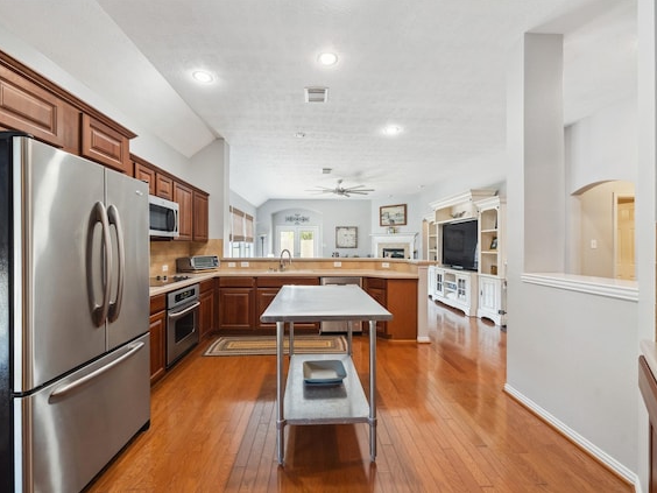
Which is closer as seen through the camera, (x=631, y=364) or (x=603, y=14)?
(x=631, y=364)

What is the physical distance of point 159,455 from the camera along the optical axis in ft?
5.90

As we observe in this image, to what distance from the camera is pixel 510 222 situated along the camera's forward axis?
2586mm

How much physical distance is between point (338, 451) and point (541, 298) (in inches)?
68.7

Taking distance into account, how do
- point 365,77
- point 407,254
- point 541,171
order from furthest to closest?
point 407,254 → point 365,77 → point 541,171

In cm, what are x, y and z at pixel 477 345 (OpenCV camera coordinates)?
(185, 124, 390)

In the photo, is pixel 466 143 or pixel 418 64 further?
pixel 466 143

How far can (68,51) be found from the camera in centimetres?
223

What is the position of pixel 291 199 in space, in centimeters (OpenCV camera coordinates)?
(-123, -155, 1026)

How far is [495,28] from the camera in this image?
2.31 m

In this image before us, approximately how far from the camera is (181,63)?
272 cm

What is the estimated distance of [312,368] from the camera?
2357 mm

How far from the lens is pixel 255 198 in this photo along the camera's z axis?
907 centimetres

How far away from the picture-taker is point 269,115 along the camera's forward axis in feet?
12.5

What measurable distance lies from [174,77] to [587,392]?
4067 mm

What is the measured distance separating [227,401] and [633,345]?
260 cm

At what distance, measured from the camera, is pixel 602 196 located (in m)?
4.31

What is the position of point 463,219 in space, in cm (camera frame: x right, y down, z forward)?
(257, -51, 596)

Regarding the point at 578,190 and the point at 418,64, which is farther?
the point at 578,190

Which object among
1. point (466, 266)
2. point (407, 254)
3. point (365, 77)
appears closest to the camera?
point (365, 77)

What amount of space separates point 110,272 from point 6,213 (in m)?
0.49

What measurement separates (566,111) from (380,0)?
3046mm

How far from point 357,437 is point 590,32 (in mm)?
3389
